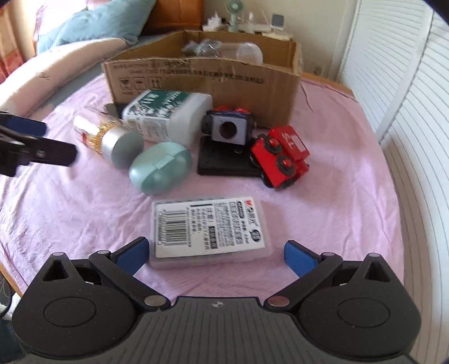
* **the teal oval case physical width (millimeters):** 57
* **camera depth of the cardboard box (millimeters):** 207
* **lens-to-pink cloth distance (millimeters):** 163
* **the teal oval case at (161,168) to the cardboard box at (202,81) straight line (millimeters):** 112
